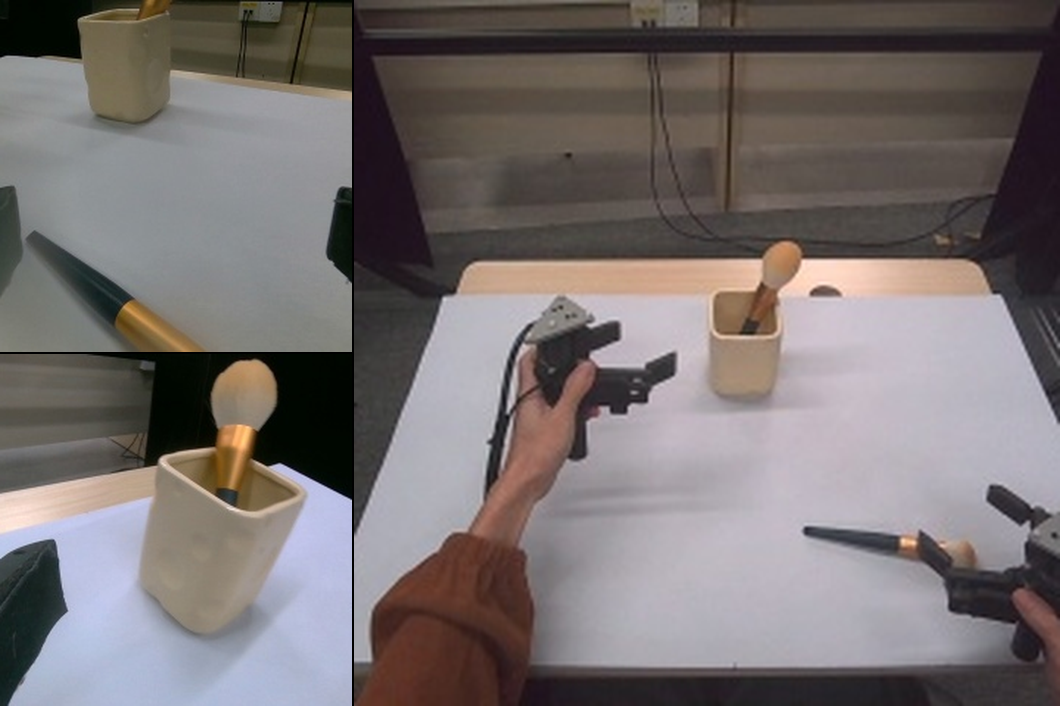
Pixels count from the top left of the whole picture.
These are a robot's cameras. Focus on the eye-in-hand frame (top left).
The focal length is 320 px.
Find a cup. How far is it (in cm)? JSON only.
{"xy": [126, 62], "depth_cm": 32.0}
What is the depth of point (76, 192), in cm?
26.2
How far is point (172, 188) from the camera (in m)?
0.260
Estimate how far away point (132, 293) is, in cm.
17.9
